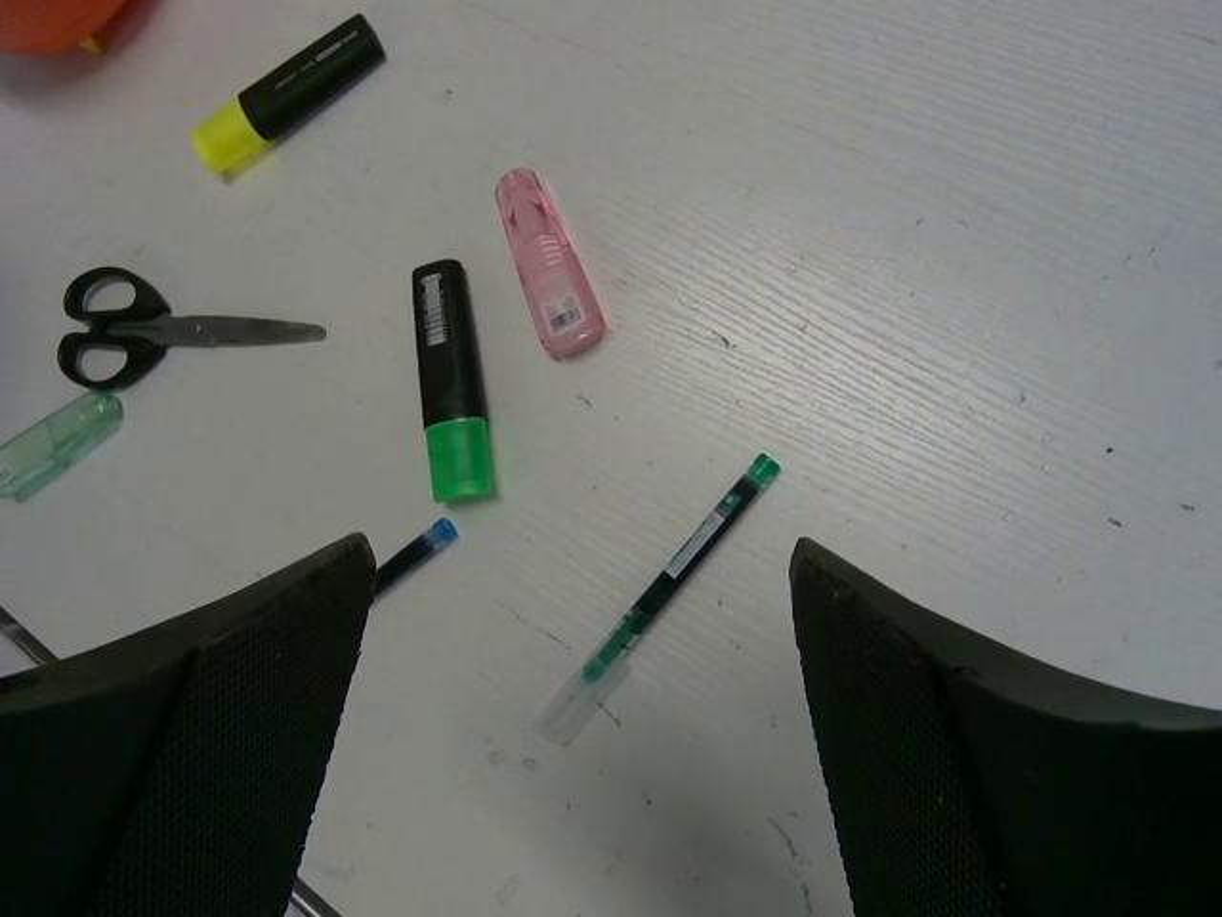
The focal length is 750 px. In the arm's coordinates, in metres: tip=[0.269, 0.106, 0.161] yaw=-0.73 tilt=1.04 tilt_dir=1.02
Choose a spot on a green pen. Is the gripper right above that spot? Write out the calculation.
Green pen: at (41, 453)
Going straight down, the gripper lands at: (701, 559)
Gap right in the picture ~ -0.342 m
Gap up in the picture ~ 0.052 m
Picture right, in the arm's axes = (cos(yaw), sin(yaw)) = (cos(-0.73), sin(-0.73)) = (0.745, -0.667)
Picture up, in the arm's axes = (-sin(yaw), cos(yaw)) = (0.667, 0.745)
Move = gap right * picture right + gap up * picture up = -0.342 * (0.745, -0.667) + 0.052 * (0.667, 0.745) = (-0.220, 0.267) m
Target = tip + move = (0.269, 0.106) + (-0.220, 0.267) = (0.049, 0.373) m
Length of the move = sqrt((-0.220)**2 + 0.267**2) = 0.346 m
Lined up (within 0.02 m)? 0.346 >= 0.02, so no
